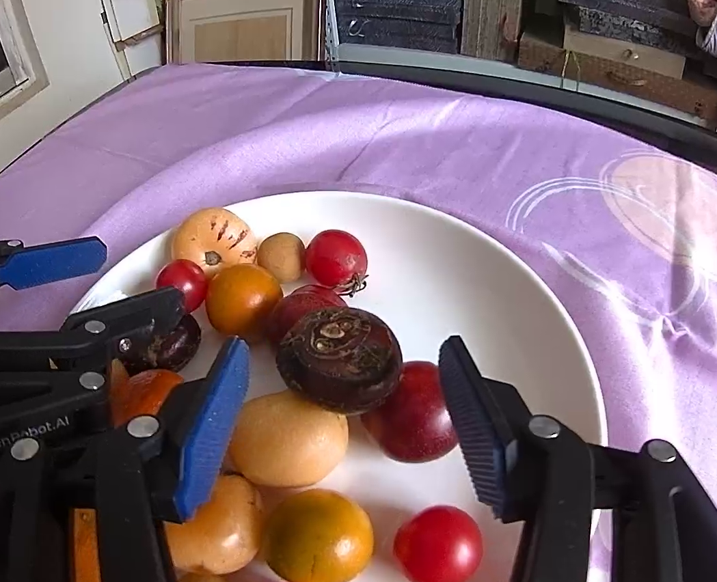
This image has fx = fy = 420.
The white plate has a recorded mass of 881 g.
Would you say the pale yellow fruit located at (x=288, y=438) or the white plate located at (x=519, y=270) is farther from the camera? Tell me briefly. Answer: The white plate is the farther one.
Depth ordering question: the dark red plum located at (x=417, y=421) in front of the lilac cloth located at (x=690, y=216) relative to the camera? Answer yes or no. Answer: yes
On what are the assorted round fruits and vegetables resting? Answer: They are resting on a white plate.
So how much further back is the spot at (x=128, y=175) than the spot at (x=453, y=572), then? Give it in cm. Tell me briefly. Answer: Looks like 21.8 centimetres.
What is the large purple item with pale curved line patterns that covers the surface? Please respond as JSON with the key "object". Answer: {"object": "tablecloth"}
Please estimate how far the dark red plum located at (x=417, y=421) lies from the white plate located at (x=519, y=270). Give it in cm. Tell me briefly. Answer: Approximately 7.8 centimetres.
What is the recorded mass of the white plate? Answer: 881 g
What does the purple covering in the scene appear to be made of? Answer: It appears to be made of woven fabric.
